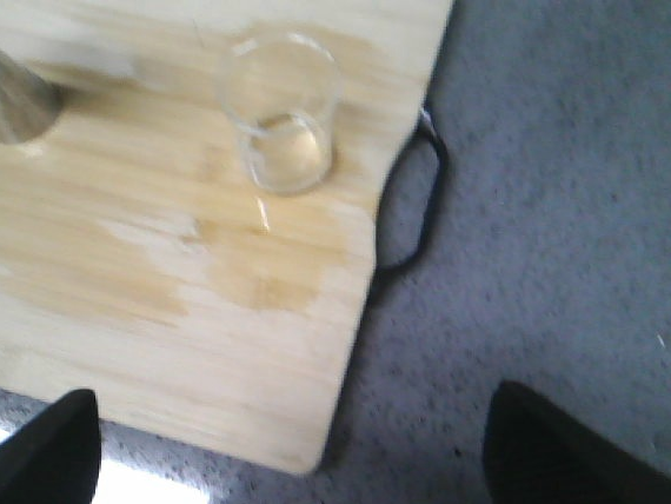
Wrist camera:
From the hand's current position, the jigger is to the left.
The approach-axis offset between the TCP and the jigger is 18.4cm.
In the wrist view, the vertical jog that puts the tool tip in line with the jigger is 4.9cm up.
